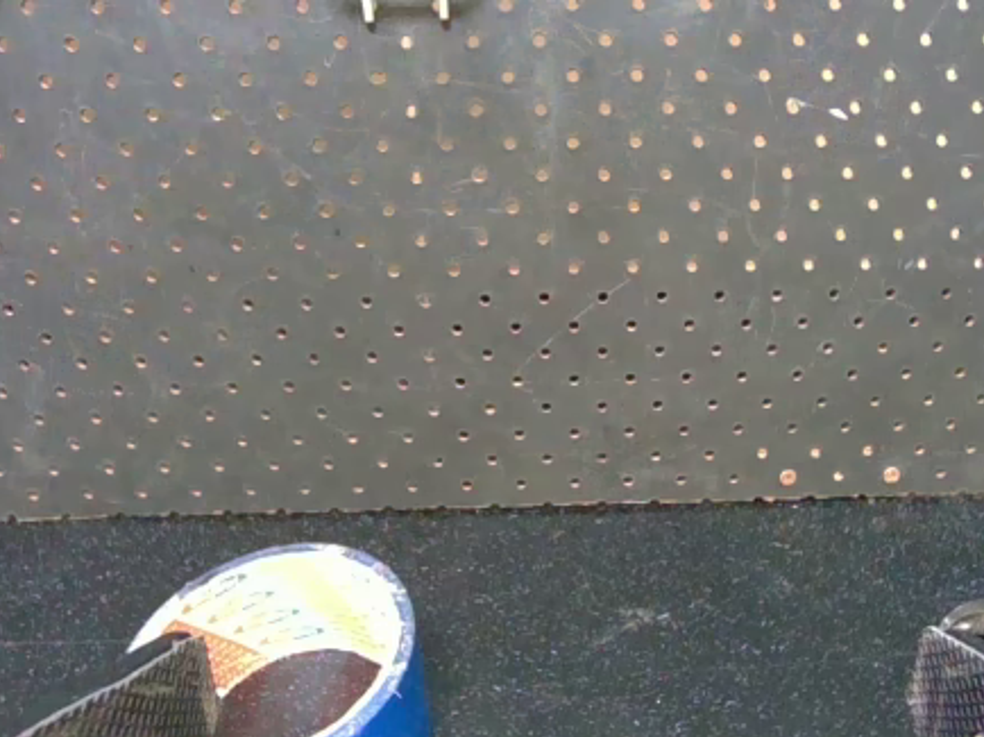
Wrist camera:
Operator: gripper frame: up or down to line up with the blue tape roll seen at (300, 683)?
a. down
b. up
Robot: a
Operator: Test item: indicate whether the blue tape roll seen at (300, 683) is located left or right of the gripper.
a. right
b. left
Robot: b
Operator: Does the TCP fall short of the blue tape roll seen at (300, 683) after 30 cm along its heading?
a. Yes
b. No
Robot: b
